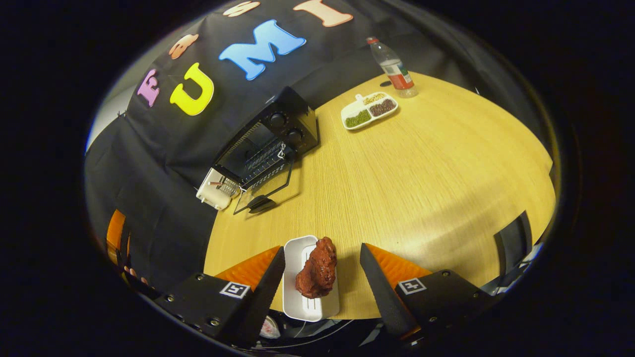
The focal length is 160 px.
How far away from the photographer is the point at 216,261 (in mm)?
463

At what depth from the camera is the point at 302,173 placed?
413 millimetres

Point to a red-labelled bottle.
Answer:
(395,68)

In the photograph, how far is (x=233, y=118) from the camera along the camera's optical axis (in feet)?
2.16

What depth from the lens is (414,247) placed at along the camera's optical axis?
0.15 metres

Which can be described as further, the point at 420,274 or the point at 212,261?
the point at 212,261

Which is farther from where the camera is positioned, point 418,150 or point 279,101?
point 279,101

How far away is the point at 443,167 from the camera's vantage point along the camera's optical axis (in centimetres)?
18.3

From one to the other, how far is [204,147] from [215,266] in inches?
29.70

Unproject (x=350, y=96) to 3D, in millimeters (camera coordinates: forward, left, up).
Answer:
(516, -115, 362)

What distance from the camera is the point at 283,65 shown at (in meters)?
0.47

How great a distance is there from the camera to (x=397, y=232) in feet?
0.59

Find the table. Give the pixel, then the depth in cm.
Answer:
(421,163), 21.2 cm

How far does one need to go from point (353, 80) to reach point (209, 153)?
0.92m

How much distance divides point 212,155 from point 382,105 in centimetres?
96.4

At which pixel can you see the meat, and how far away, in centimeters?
[317, 267], 15.2 centimeters

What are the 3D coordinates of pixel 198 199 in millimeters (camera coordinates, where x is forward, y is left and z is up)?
(1026, 994, -164)

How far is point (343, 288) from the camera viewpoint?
0.563 ft

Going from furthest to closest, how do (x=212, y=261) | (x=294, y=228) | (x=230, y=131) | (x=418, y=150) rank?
(x=230, y=131), (x=212, y=261), (x=294, y=228), (x=418, y=150)

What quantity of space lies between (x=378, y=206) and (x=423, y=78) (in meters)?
0.50
